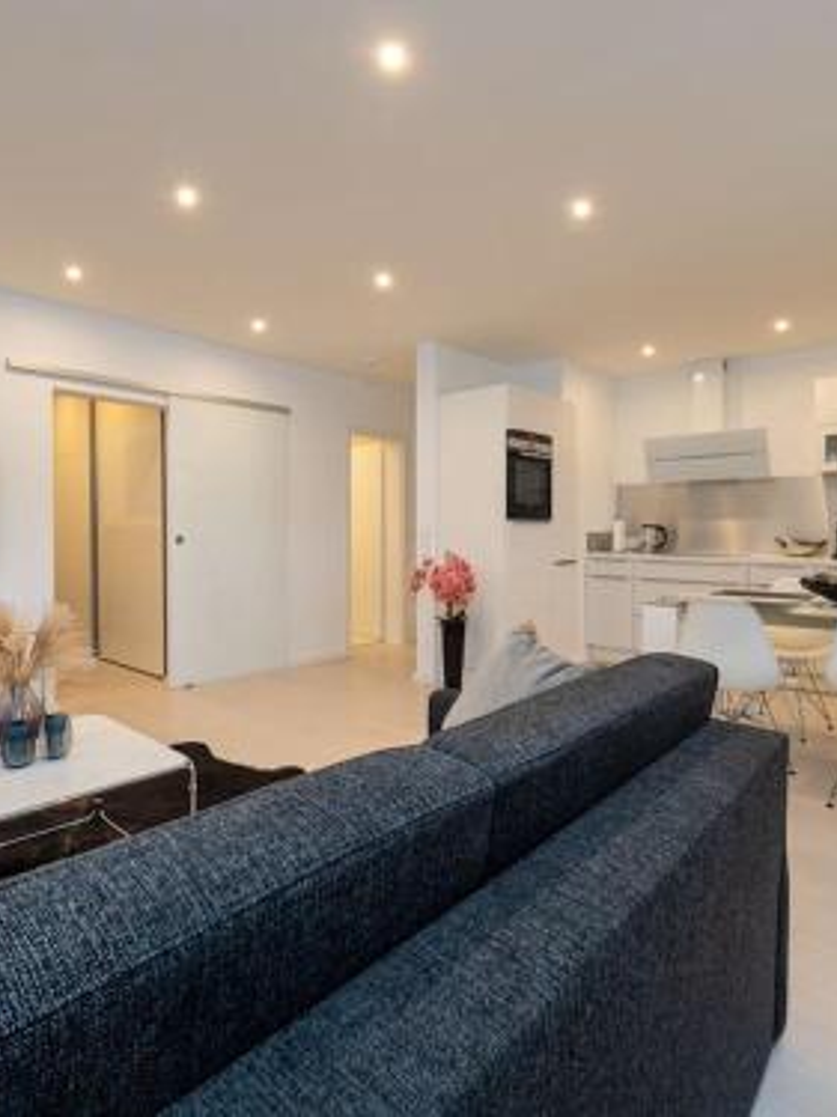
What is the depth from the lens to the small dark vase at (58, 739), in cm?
227.1
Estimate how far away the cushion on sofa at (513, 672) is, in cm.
169.9
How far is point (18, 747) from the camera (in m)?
2.180
